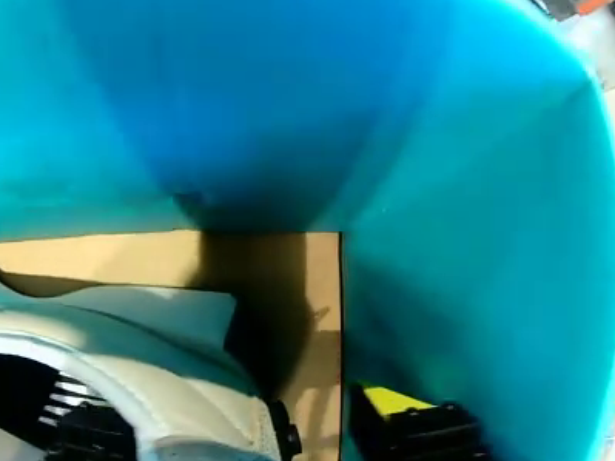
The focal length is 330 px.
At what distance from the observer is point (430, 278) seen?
0.093 meters

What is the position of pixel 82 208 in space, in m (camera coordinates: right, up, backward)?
(-0.081, 0.010, -0.098)

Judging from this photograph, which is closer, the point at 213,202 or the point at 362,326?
the point at 213,202

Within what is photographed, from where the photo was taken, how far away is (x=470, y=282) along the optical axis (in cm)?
7.6

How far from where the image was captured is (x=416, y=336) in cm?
10.0

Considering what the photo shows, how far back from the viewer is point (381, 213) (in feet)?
0.406

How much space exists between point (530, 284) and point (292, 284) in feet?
0.379

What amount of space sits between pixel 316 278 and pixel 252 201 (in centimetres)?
6.4

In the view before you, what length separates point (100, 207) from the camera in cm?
10.0

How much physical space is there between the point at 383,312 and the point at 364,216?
0.040 meters

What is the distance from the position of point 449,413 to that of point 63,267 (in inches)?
6.77

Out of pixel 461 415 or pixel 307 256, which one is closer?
pixel 461 415

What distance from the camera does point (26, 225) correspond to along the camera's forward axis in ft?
0.340

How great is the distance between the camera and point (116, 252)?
135 millimetres

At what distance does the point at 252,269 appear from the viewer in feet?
0.500

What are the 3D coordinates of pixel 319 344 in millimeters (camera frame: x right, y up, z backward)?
(7, -57, -157)
